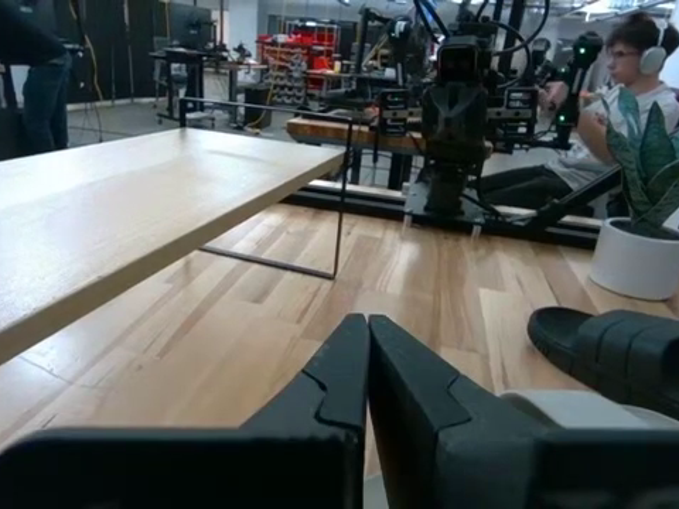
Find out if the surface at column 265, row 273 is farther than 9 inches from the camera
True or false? true
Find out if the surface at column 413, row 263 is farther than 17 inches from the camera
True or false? true
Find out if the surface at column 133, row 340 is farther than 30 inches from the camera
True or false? false
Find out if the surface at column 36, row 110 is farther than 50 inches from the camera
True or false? true
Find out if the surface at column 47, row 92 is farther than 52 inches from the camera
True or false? true
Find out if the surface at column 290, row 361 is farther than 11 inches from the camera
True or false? true
